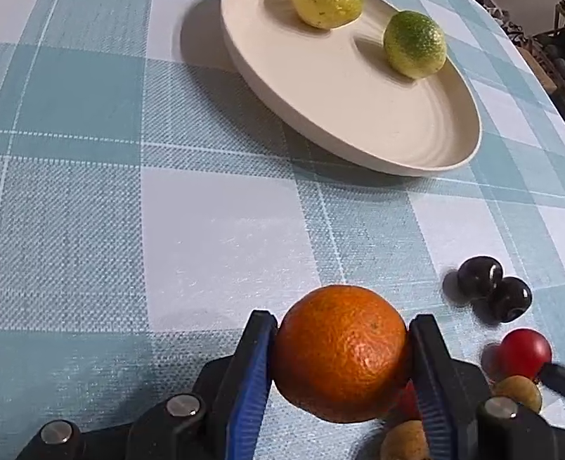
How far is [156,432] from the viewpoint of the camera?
0.072 meters

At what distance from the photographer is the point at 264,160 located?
0.783 feet

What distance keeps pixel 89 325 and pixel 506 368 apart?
0.222 m

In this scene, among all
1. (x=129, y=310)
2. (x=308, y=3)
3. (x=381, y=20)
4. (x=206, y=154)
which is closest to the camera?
(x=129, y=310)

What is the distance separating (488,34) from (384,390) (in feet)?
2.058

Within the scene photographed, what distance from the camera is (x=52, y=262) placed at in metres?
0.163

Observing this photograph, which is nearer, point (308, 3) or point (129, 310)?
point (129, 310)

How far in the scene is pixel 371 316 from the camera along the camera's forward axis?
10.8cm

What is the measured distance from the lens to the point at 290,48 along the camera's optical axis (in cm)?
29.6

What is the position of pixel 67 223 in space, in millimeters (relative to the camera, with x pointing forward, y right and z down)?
(174, -95, -2)

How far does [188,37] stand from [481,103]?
12.01 inches

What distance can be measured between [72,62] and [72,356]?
0.531ft

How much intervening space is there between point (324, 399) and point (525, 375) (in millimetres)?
178

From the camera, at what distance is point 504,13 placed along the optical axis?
203.4cm

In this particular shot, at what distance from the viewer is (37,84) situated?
0.198m

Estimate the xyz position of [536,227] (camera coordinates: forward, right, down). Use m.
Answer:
(0.332, 0.221, -0.001)

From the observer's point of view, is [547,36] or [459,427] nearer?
[459,427]

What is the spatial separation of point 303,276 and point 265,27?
0.637 ft

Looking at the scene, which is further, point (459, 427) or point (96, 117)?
point (96, 117)

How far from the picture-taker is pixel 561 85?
5.358 ft

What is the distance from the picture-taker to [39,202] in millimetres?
171

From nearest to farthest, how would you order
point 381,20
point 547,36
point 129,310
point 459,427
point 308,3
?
point 459,427 < point 129,310 < point 308,3 < point 381,20 < point 547,36

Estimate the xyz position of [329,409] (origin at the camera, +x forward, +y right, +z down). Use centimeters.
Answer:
(10.3, 1.1, 4.6)
